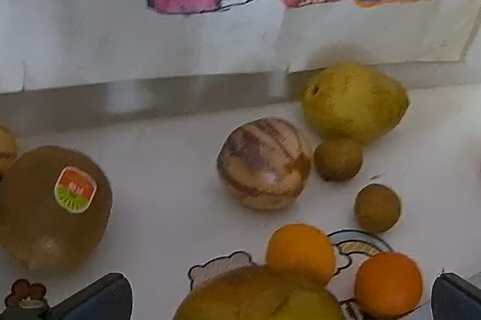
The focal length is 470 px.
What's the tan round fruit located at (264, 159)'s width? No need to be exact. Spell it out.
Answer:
two inches
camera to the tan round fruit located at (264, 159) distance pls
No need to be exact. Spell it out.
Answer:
nine inches
